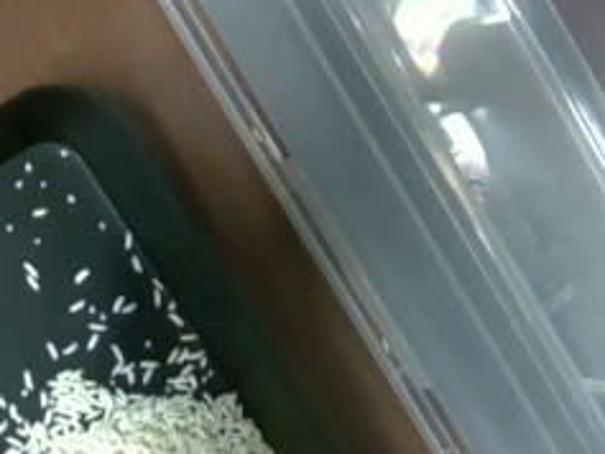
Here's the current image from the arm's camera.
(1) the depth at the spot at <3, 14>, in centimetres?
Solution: 29.1 centimetres
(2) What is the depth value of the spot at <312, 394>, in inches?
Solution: 12.6 inches
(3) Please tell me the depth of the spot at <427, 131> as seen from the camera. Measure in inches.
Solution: 9.5 inches
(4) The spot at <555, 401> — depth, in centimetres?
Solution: 25.9 centimetres
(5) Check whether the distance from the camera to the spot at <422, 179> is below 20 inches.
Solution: yes
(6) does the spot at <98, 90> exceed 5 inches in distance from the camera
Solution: yes
